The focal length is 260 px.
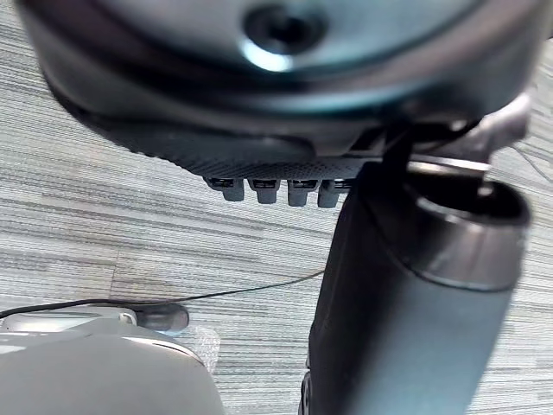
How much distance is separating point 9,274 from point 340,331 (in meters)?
0.707

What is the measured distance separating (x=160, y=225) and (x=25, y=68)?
426mm

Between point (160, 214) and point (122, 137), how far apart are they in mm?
559

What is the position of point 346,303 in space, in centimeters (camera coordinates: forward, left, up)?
(6.0, -1.4, -1.9)

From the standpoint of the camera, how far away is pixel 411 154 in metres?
0.051

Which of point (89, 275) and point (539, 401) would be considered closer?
point (89, 275)

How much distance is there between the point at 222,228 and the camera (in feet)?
1.983

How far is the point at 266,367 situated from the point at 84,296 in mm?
427

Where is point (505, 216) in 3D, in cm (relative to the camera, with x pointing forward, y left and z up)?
(4.7, -4.0, 0.1)

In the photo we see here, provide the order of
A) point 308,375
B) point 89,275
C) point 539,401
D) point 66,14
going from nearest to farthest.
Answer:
point 66,14
point 308,375
point 89,275
point 539,401

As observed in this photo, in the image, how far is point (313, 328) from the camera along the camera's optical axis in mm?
81

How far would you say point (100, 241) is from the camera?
0.535 metres

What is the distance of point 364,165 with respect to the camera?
0.204 feet

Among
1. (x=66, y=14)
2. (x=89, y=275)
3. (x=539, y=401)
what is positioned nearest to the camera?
(x=66, y=14)

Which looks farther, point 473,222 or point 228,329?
point 228,329

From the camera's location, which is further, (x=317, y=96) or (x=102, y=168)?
(x=102, y=168)

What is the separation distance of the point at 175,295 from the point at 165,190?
234 mm

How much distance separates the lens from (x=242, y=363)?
0.605 meters

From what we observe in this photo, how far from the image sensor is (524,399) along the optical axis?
2.767ft

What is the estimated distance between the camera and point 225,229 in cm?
60.6

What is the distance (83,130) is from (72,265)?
0.284m

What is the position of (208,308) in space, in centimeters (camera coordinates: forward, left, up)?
(58.8, 17.9, -20.0)

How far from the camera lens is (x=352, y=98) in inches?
1.90
